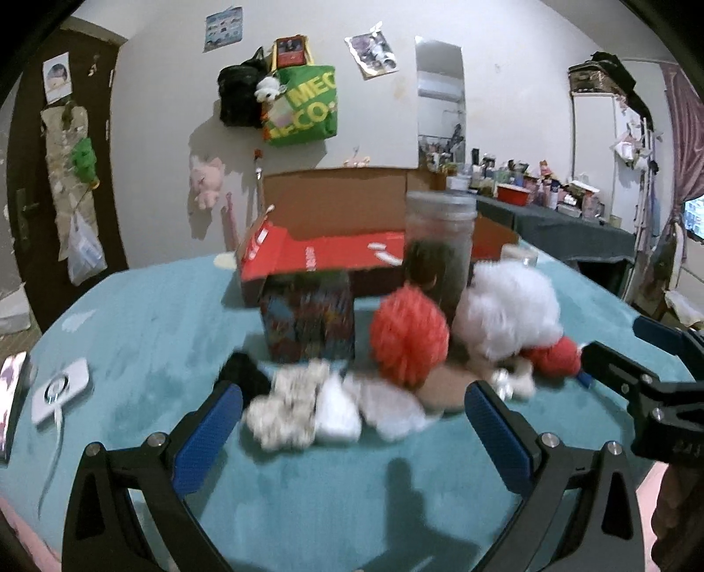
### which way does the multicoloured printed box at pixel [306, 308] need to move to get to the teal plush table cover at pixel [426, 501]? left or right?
right

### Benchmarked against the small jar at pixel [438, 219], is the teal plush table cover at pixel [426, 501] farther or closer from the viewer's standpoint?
closer

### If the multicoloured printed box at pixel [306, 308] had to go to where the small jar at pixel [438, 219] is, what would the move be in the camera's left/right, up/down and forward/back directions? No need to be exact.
right by 9 cm; up by 6 cm; back by 1 cm

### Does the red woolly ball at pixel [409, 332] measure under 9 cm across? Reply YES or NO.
YES

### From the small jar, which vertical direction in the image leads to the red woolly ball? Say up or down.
down

